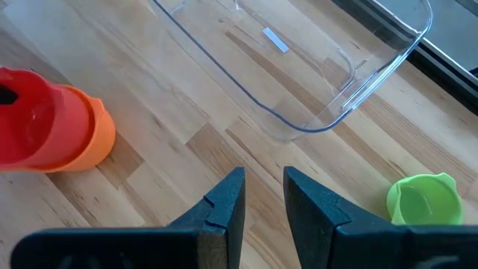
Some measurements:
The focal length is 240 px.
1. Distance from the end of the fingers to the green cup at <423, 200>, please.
~25.9 centimeters
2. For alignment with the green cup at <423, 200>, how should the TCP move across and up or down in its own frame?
19.4 centimeters right, 10.9 centimeters down
